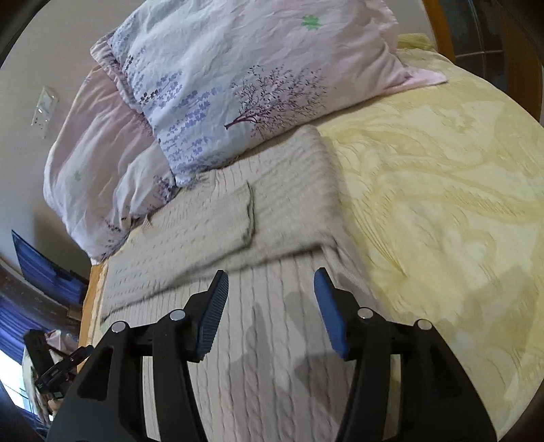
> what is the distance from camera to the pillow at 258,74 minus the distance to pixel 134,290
-3.1 inches
